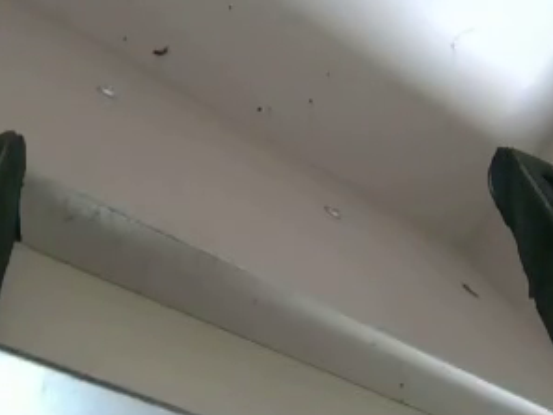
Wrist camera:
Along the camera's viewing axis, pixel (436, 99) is 30.8 cm out.
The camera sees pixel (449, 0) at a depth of 28.6 cm.
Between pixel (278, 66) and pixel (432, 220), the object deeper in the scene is pixel (432, 220).
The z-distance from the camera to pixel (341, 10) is 27.9 cm.
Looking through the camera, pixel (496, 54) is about 30.2 cm away.
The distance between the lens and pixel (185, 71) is 27.7 cm.
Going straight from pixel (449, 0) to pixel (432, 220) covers 11.4 cm.
